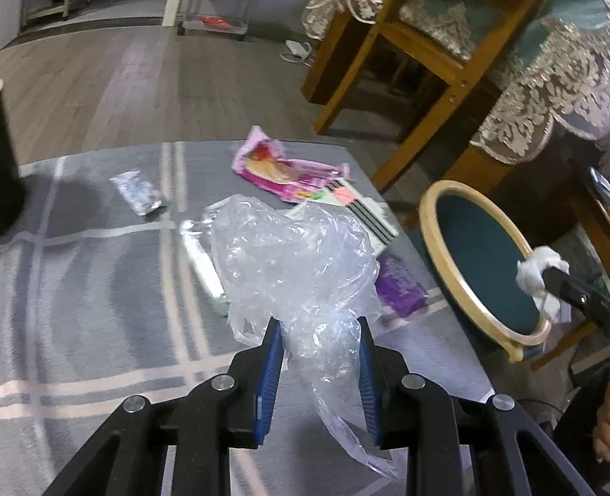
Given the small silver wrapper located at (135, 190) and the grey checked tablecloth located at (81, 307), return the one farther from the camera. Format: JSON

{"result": "small silver wrapper"}

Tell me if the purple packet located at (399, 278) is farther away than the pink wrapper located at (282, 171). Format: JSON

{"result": false}

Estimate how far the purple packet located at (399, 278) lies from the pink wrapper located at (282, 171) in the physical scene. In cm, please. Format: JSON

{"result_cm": 15.0}

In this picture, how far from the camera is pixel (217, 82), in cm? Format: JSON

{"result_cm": 85.6}

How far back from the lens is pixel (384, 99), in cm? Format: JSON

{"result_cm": 132.1}

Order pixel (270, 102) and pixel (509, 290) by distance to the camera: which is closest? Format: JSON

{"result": "pixel (509, 290)"}

